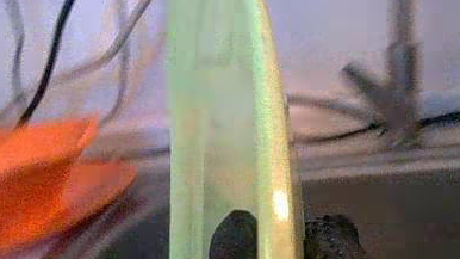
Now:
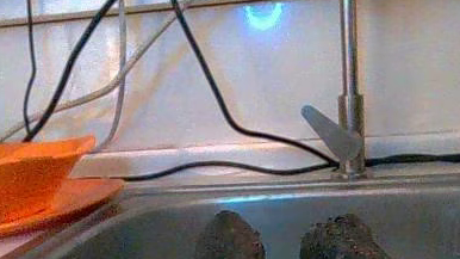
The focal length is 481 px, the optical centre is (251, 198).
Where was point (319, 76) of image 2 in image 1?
[361, 20]
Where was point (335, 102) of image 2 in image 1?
[382, 55]
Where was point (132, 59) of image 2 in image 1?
[132, 18]
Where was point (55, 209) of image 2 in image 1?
[61, 216]
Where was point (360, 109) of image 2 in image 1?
[413, 61]
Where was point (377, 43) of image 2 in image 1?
out of view
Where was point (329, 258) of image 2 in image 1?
on the gripper
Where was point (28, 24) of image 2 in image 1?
out of view
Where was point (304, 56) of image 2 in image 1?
out of view
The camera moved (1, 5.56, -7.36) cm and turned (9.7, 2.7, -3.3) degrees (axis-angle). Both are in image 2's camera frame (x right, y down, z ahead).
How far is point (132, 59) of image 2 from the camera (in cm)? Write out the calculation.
Match in image 1: (132, 18)
Lens distortion: small
With the camera's turn undone = (132, 18) rotated by (-9.7, -2.7, 3.3) degrees = (122, 98)
Parallax in y = 98 - 59 = 39 px
Pixels from centre = 98 - 198 = -100 px
Depth = (focal length * move down - pixels from centre * move ahead) / parallax = (481 * 5.56 - (-100) * (-7.36)) / 39 = (2674.36 - 736) / 39 = 1938.36 / 39 = 49.7 cm
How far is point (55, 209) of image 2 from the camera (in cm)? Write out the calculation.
Match in image 1: (61, 216)
Lens distortion: small
With the camera's turn undone = (61, 216) rotated by (-9.7, -2.7, 3.3) degrees = (27, 288)
Parallax in y = 288 - 209 = 79 px
Pixels from centre = 288 - 198 = 90 px
Depth = (focal length * move down - pixels from centre * move ahead) / parallax = (481 * 5.56 - 90 * (-7.36)) / 79 = (2674.36 - (-662.4)) / 79 = 3336.76 / 79 = 42.2 cm
